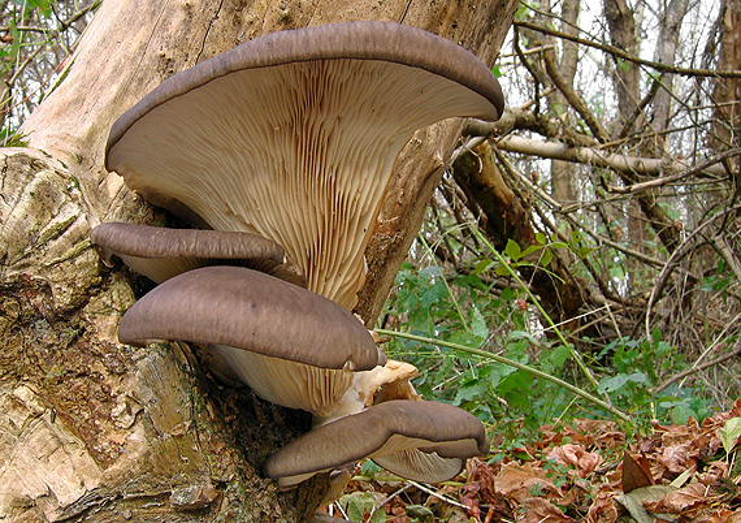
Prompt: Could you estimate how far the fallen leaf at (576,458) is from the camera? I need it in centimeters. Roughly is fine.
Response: 85

